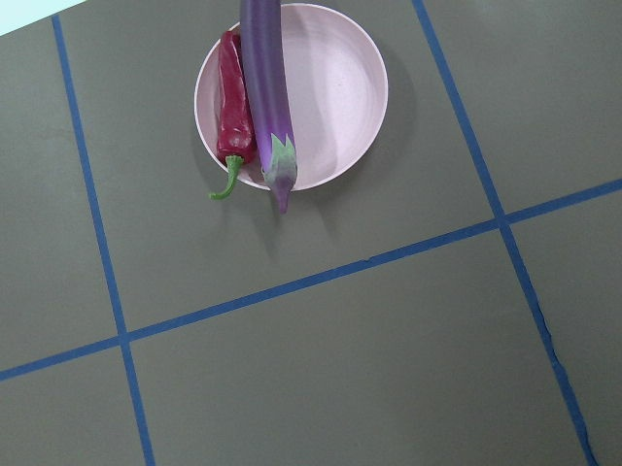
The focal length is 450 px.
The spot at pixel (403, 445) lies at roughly 0.422 m from the camera.
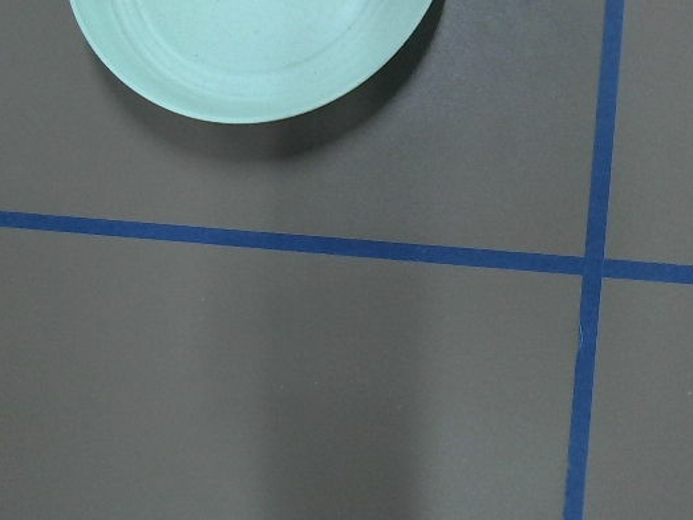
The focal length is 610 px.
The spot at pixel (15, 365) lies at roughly 0.386 m from the camera.
